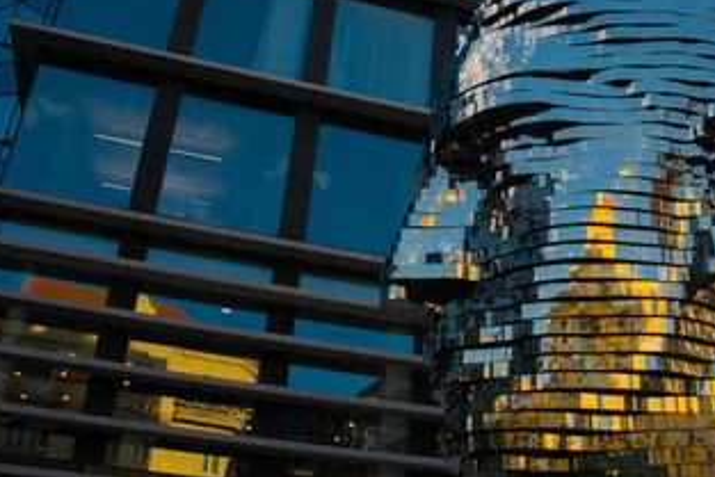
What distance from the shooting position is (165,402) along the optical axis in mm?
19202

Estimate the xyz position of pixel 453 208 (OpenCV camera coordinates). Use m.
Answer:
(0.46, -0.14, 4.48)

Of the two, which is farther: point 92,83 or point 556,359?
point 92,83

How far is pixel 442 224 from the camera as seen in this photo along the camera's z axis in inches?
175

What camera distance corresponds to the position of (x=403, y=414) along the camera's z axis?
63.5ft

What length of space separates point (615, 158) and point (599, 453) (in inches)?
49.8

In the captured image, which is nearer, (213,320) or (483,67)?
(483,67)

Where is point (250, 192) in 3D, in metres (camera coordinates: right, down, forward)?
(-2.26, -1.00, 20.64)

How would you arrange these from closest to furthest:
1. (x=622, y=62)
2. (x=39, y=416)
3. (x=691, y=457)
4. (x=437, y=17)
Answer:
(x=691, y=457), (x=622, y=62), (x=39, y=416), (x=437, y=17)

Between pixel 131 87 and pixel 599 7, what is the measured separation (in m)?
18.0

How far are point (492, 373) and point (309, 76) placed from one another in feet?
60.3

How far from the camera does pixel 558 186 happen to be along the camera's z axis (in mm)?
4083

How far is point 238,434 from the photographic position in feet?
62.5

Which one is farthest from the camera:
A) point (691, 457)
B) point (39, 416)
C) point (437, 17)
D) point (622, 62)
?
point (437, 17)

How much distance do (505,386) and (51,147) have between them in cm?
1775

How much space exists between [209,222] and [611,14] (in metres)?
16.3

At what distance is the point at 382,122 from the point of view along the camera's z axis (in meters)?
22.0

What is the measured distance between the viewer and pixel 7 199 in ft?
63.2

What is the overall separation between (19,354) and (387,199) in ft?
25.9

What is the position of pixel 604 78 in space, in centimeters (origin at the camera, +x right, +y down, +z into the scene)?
(115, -74, 426)

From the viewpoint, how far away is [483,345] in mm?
4070

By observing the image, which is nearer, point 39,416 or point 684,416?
point 684,416

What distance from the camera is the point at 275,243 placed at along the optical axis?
19.8 metres
